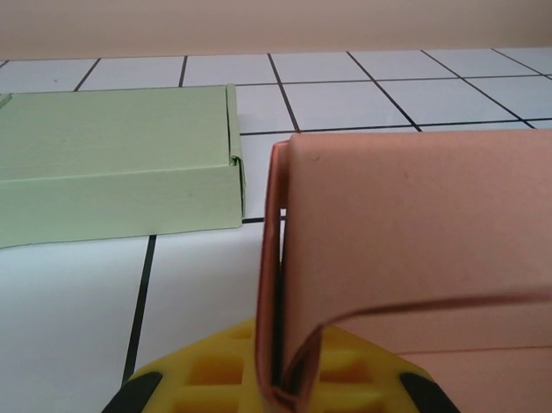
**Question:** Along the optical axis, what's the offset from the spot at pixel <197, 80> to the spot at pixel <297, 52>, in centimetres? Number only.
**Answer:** 7.3

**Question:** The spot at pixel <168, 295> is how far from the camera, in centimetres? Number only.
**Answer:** 15.9

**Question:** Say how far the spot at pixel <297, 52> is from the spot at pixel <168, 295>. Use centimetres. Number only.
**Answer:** 36.6

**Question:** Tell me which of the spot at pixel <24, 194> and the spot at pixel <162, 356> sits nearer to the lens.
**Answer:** spot at pixel <162, 356>

